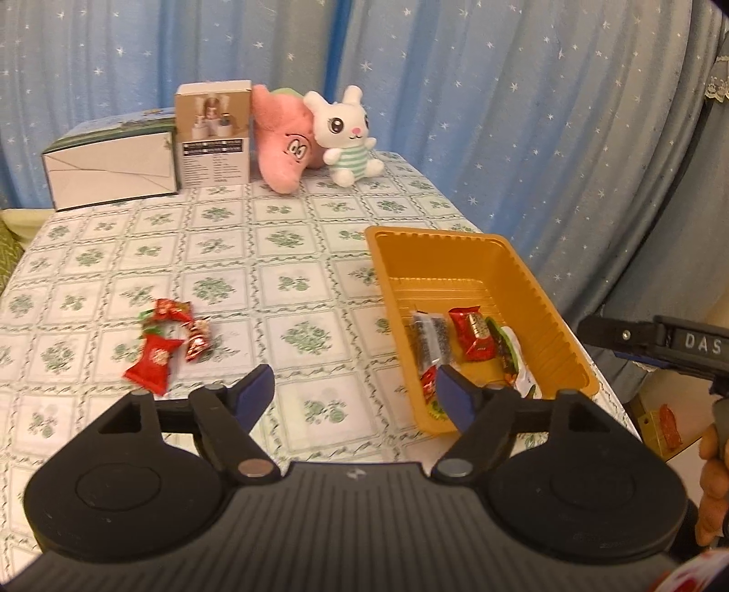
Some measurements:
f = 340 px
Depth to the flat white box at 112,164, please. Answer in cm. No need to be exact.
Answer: 46cm
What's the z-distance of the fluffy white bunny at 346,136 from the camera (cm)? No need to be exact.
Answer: 58cm
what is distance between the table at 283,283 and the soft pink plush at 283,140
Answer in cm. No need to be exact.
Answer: 31cm
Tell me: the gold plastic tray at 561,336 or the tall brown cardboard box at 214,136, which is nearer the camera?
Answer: the gold plastic tray
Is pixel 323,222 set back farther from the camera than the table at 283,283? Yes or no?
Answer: yes
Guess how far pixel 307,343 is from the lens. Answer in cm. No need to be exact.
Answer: 36cm
